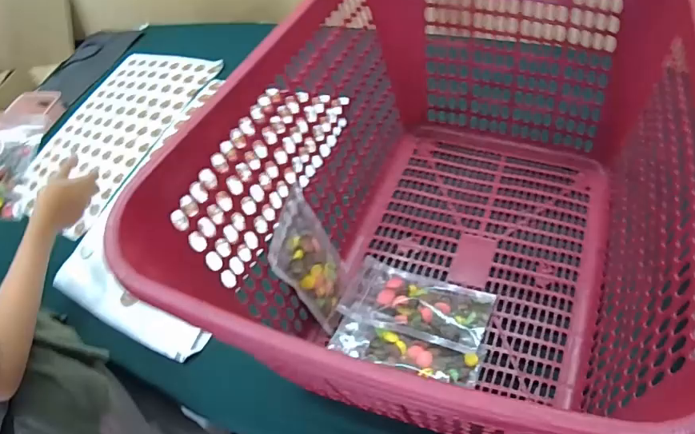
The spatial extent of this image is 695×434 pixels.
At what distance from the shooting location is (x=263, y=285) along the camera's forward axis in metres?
0.49

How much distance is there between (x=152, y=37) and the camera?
1130mm

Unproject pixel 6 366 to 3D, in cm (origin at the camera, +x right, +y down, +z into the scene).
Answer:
(-32.4, 13.3, 36.3)

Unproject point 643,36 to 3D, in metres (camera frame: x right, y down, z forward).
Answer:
(0.353, -0.226, 0.489)

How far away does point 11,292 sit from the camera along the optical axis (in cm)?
40.2

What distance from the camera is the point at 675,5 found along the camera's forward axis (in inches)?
16.24

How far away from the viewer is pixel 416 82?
0.70m

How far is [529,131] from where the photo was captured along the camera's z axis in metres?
0.69

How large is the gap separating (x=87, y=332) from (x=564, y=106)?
767 mm

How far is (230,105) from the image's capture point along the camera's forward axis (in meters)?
0.41

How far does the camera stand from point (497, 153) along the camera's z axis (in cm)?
70.0

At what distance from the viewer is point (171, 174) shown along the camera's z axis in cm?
37.0

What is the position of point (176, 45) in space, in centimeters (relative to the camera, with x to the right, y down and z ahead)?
(-41.1, -40.8, 107.0)
